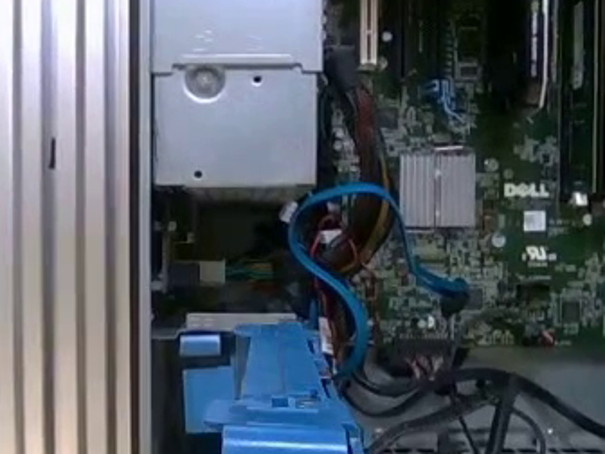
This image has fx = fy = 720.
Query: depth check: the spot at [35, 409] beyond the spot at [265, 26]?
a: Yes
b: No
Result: a
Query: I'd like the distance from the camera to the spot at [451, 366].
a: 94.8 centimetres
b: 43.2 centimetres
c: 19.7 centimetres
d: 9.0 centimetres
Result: b
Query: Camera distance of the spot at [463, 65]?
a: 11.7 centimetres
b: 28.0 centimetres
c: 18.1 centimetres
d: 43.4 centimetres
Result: d
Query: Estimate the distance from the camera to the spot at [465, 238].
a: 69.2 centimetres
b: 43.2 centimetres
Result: b
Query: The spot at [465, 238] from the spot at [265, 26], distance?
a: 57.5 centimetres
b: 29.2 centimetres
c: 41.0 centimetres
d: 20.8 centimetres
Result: d
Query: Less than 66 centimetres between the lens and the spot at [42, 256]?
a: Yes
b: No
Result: a
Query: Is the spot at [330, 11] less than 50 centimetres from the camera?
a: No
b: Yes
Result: b
